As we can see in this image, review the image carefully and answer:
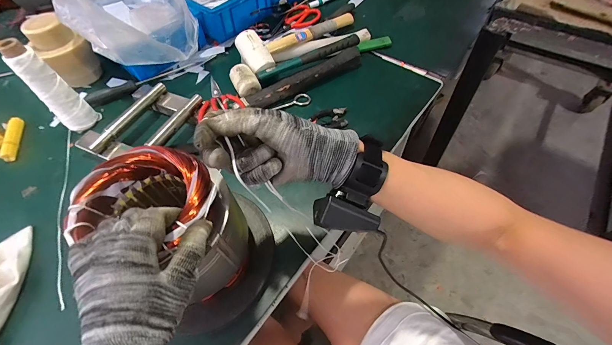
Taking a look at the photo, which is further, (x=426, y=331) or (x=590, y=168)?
(x=590, y=168)

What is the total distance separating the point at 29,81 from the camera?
466mm

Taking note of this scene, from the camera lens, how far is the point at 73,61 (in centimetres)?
58.5

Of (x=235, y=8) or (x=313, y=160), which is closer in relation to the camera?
(x=313, y=160)

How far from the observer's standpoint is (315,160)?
277 millimetres

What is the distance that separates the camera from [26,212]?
0.459m

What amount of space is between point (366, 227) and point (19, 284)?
0.461 m

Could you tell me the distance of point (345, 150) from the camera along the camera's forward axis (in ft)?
0.913

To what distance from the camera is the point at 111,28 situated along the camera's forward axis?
0.477 m

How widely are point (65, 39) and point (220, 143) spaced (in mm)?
541

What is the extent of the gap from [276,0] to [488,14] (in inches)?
19.08

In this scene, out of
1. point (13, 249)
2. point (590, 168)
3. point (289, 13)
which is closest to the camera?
point (13, 249)

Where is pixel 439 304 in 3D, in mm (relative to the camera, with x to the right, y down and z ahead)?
(472, 466, 1016)

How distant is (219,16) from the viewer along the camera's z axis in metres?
0.634

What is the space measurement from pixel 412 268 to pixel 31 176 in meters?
1.126

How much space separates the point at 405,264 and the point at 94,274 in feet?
3.532

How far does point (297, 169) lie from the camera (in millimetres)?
281

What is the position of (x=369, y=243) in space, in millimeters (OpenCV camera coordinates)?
(242, 268, 1081)

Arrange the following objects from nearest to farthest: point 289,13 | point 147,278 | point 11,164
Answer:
point 147,278
point 11,164
point 289,13

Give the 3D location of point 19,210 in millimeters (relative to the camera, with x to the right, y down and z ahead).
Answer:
(-463, 61, 463)

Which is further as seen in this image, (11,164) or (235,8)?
(235,8)

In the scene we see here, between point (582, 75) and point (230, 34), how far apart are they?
1678mm

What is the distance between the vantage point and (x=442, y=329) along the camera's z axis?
493 millimetres
